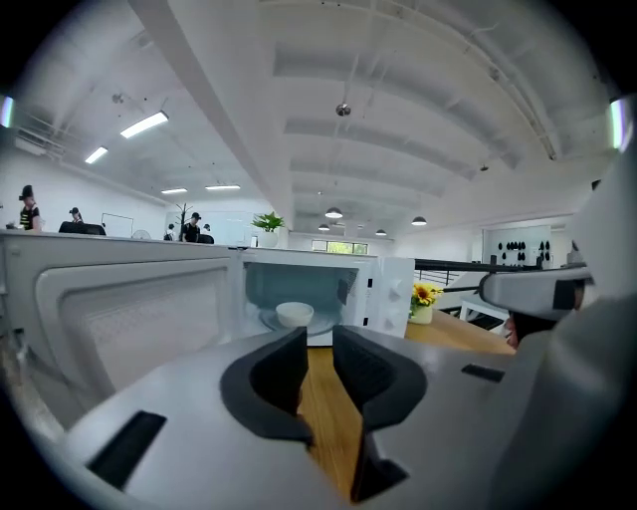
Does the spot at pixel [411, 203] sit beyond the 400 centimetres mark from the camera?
Yes.
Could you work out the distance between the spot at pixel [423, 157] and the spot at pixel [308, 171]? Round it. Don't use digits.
Three hundred thirty centimetres.
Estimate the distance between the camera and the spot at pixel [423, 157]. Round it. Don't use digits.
Three hundred two centimetres.
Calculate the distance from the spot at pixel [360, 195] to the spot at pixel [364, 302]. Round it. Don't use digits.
Five hundred eighty-nine centimetres.
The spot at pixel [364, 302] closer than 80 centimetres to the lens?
Yes.
